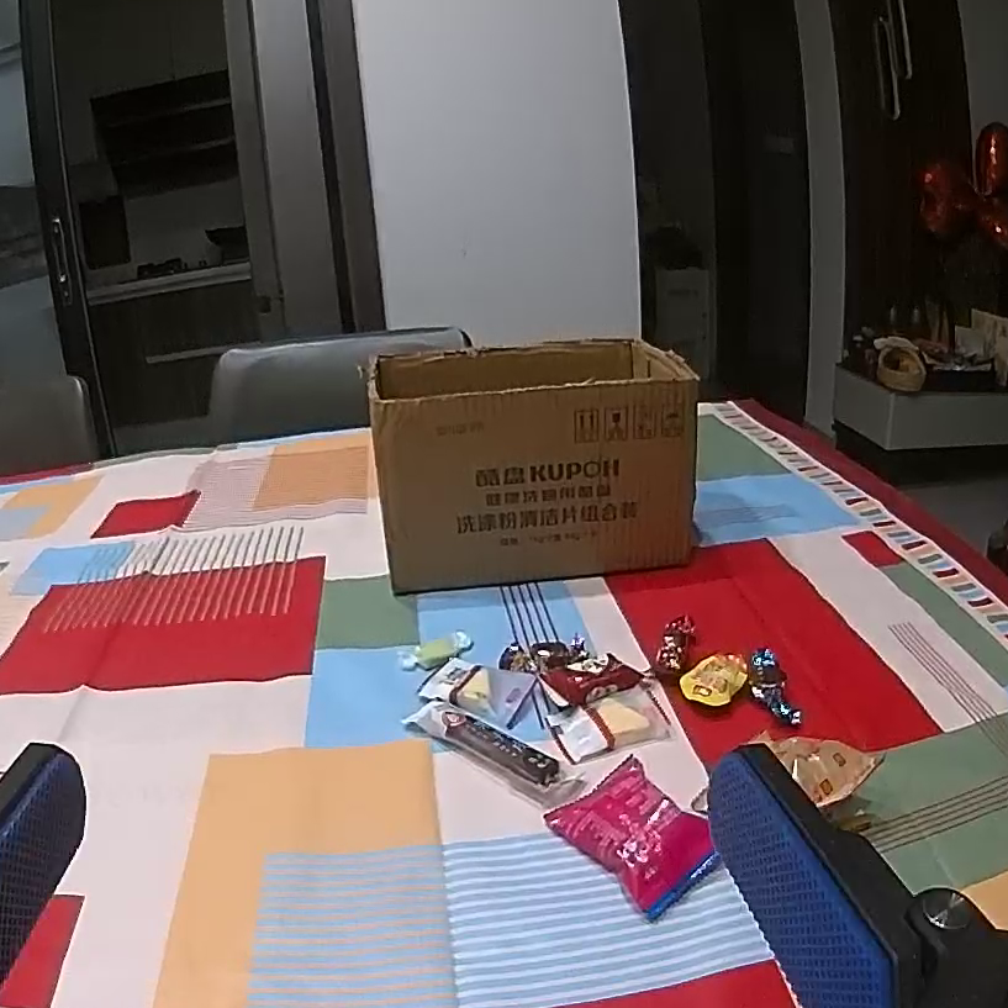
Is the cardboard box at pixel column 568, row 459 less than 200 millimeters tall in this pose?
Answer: Yep.
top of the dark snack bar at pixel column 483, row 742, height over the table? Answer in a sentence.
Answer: It reaches 17 millimeters.
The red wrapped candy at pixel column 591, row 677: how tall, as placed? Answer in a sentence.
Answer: Its top is 20 millimeters up.
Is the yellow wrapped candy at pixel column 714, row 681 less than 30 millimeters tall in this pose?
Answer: Yep.
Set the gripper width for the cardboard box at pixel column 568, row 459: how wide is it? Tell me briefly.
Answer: Looks like 230 millimeters.
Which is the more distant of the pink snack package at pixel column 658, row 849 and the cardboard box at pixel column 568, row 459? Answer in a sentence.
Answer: The cardboard box is farther.
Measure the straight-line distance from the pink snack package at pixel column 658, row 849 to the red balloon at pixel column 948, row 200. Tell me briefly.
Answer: 2906 millimeters
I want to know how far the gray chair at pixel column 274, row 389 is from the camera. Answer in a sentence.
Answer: I'd say 1028 millimeters.
